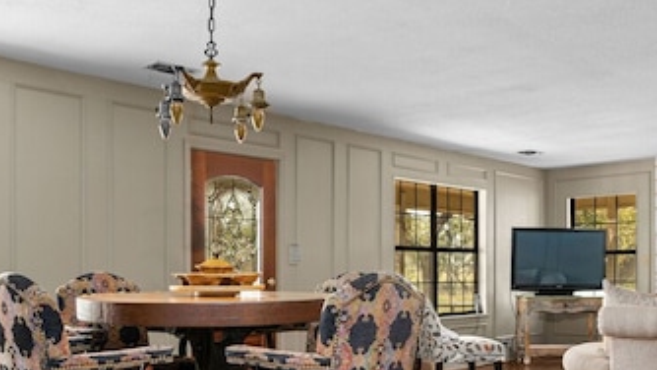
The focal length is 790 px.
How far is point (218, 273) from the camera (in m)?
2.941
